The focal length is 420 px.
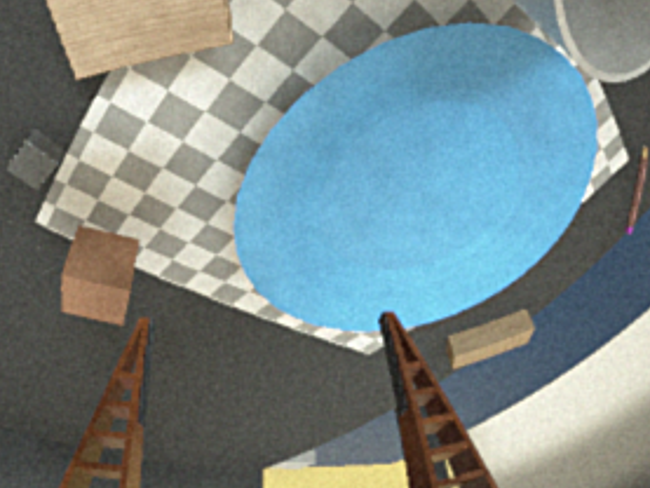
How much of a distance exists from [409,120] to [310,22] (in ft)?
0.238

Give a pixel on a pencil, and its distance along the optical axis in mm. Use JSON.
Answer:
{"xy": [637, 191], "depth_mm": 294}

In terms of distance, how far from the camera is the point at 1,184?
0.187 meters

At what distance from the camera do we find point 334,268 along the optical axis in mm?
277

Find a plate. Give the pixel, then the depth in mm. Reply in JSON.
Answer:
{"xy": [416, 179], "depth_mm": 235}

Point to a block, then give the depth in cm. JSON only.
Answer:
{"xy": [141, 3], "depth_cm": 11.1}

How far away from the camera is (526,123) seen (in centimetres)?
21.5

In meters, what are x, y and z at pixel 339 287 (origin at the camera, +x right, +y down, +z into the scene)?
(0.010, 0.030, 0.288)

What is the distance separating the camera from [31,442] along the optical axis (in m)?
0.550

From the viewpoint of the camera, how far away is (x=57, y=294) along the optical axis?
0.268 metres

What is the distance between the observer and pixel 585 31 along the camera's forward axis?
0.418ft

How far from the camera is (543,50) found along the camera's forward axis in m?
0.164

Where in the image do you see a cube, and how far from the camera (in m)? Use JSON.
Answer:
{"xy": [99, 275], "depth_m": 0.207}

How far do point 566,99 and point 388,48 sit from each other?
11.5 cm

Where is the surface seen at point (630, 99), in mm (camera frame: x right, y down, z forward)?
(220, -88, 228)

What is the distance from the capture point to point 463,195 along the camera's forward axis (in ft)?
0.831
